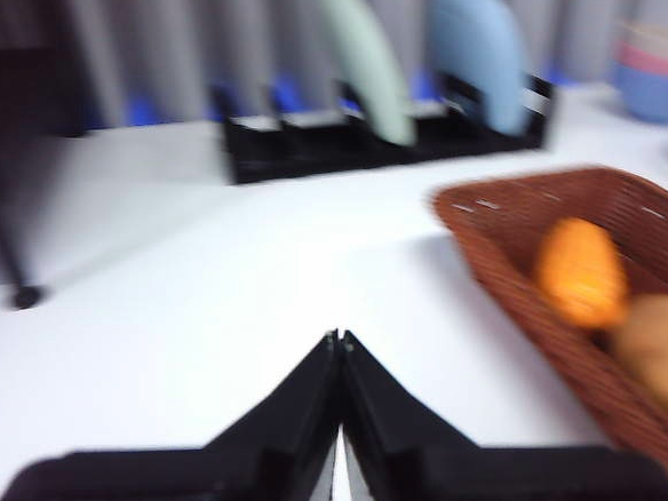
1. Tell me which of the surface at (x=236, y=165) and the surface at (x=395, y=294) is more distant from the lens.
the surface at (x=236, y=165)
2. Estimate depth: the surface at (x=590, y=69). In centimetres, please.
about 89.8cm
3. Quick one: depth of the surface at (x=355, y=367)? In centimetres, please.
about 10.7cm
